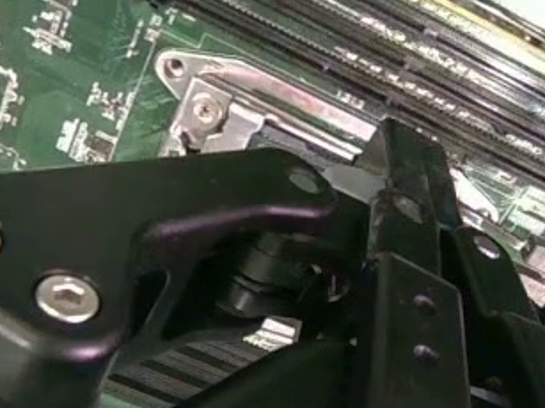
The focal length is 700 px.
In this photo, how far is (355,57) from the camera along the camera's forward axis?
183mm

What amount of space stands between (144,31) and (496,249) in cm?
11.2

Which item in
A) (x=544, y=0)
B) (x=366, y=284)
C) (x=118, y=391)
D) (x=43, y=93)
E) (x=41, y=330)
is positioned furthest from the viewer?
(x=118, y=391)

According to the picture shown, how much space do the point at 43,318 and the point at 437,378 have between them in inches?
1.66

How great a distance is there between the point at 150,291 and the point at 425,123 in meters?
0.113

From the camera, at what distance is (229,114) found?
0.188 m

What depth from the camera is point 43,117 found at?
0.665 ft

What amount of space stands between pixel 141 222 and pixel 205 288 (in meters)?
0.022

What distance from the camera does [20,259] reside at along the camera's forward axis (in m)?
0.074

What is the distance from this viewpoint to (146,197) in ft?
0.303

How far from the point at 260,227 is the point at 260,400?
0.032 metres

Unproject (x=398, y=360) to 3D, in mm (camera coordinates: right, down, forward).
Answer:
(14, 18, 78)

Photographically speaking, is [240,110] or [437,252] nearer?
[437,252]

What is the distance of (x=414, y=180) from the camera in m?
0.133

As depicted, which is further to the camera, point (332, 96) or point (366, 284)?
point (332, 96)

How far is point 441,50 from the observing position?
0.179 meters

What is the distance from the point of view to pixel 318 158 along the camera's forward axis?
18.7 centimetres

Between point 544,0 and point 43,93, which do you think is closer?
point 544,0

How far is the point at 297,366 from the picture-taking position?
8.3 centimetres

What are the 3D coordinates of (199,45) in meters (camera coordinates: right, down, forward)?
(-0.019, -0.042, 0.188)

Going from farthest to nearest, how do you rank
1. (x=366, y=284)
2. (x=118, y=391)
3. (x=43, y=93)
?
(x=118, y=391) > (x=43, y=93) > (x=366, y=284)

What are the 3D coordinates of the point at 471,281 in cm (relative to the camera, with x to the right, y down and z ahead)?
(3.2, 1.2, 11.0)

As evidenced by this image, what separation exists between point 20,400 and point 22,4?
0.474 ft
